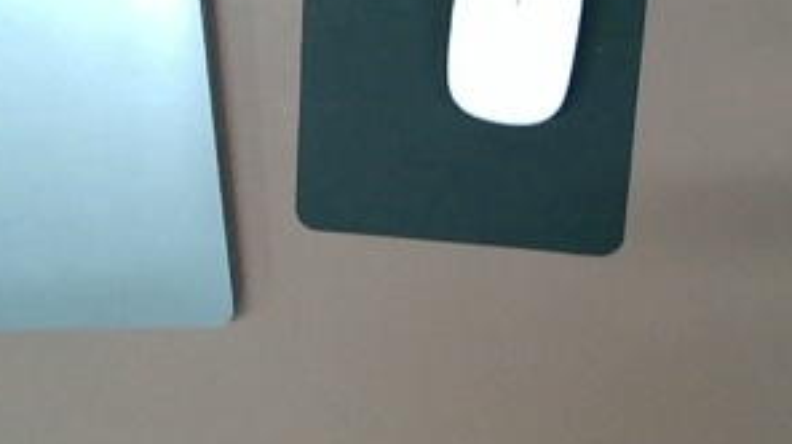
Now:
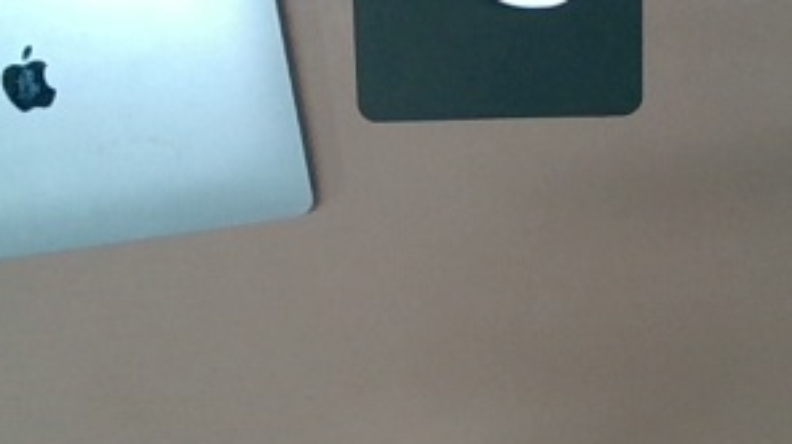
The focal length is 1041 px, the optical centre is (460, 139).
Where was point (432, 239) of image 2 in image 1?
[366, 368]
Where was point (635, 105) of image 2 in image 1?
[614, 246]
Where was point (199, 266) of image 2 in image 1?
[103, 366]
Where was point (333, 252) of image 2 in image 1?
[253, 369]
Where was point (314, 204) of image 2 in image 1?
[236, 314]
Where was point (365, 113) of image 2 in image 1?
[302, 219]
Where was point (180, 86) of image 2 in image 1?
[95, 168]
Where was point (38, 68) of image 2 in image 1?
out of view
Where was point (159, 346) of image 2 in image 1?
out of view
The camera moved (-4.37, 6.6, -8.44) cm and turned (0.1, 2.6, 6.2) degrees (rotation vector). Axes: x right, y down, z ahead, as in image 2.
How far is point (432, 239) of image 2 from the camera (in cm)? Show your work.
Match in image 1: (366, 368)
Lens distortion: small
Without the rotation = (366, 368) rotated by (-0.1, -2.6, -6.2) degrees = (344, 382)
Parallax in y = 382 − 239 = 143 px
Pixels from centre = 382 − 139 = 243 px
Depth = (focal length × move down − pixels from centre × move ahead) / parallax = (1041 × 6.6 − 243 × (-8.44)) / 143 = (6870.6 − (-2050.92)) / 143 = 8921.52 / 143 = 62.4 cm
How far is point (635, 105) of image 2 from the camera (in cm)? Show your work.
Match in image 1: (614, 246)
Lens distortion: small
Without the rotation = (614, 246) rotated by (-0.1, -2.6, -6.2) degrees = (577, 233)
Parallax in y = 233 − 105 = 128 px
Pixels from centre = 233 − 139 = 94 px
Depth = (focal length × move down − pixels from centre × move ahead) / parallax = (1041 × 6.6 − 94 × (-8.44)) / 128 = (6870.6 − (-793.36)) / 128 = 7663.96 / 128 = 59.9 cm
